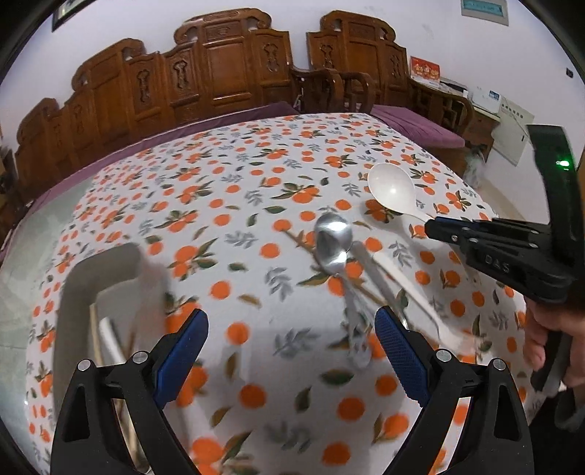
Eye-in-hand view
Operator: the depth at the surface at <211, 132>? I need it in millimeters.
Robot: ~507 mm
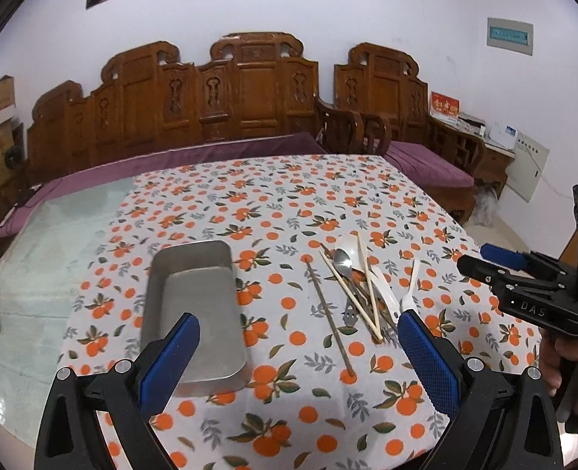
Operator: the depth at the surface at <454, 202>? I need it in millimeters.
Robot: ~1075 mm
